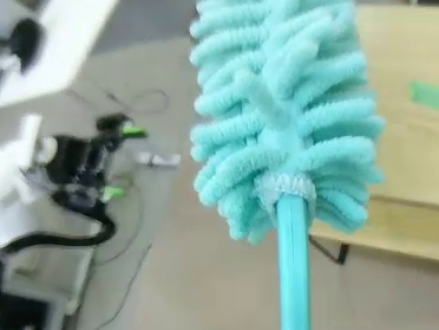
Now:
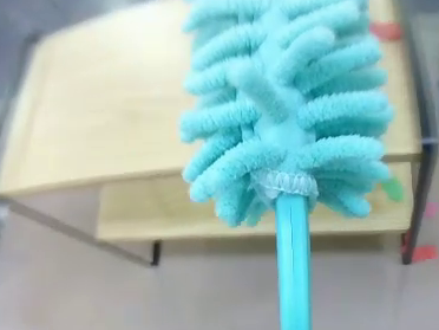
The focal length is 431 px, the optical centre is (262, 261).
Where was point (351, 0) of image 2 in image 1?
moved
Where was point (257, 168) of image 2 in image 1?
moved
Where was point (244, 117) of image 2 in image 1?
moved
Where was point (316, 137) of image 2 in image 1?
moved
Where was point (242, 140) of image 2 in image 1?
moved
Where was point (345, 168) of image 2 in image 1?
moved
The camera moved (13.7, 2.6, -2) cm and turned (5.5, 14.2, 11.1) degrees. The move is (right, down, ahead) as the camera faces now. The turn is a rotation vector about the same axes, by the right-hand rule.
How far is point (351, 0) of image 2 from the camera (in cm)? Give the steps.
In image 1: it moved, so can't triangulate
Depth ≈ 11.8 cm
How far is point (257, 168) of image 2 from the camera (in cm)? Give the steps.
In image 1: it moved, so can't triangulate
Depth ≈ 12.8 cm
